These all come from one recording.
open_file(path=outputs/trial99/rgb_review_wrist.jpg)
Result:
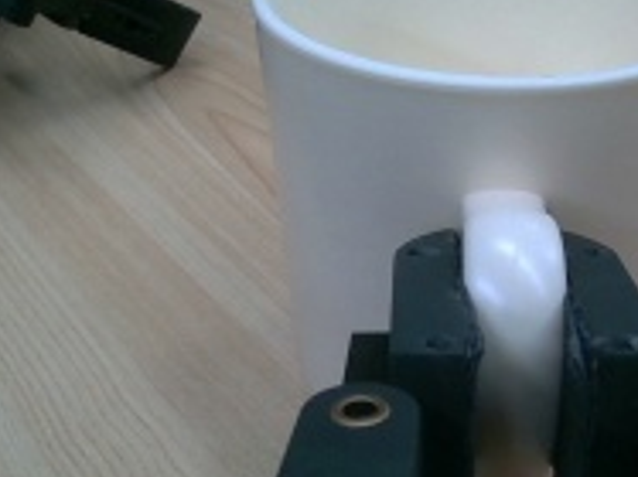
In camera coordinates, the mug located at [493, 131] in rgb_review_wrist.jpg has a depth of 8.8 cm.
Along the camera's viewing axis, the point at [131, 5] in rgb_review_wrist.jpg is 26.8 cm out.
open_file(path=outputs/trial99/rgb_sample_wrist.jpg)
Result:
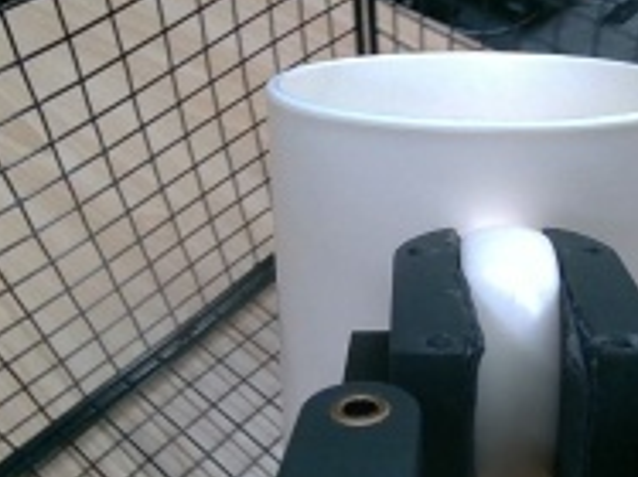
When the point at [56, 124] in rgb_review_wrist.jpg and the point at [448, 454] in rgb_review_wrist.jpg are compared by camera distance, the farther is the point at [56, 124] in rgb_review_wrist.jpg.
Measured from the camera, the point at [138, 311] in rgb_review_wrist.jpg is 21.2 cm away.
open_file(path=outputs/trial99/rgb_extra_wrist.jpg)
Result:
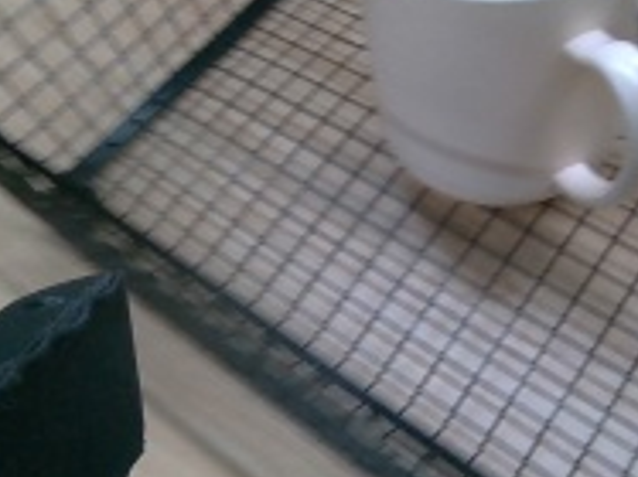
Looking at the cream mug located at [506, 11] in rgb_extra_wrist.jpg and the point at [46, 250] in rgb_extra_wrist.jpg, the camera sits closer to the cream mug located at [506, 11] in rgb_extra_wrist.jpg.
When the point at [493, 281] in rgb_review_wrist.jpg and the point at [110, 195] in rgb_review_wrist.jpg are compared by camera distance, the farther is the point at [110, 195] in rgb_review_wrist.jpg.
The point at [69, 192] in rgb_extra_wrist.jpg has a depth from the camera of 29.8 cm.
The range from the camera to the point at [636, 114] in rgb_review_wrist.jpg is 8.8 cm.
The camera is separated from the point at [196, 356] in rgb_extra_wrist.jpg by 25.9 cm.
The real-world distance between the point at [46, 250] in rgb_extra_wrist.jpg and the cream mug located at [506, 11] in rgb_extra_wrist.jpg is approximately 20.1 cm.
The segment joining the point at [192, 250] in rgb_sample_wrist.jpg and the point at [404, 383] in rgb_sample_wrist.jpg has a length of 24.7 cm.
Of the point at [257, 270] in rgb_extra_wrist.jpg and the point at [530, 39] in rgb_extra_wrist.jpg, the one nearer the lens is the point at [530, 39] in rgb_extra_wrist.jpg.
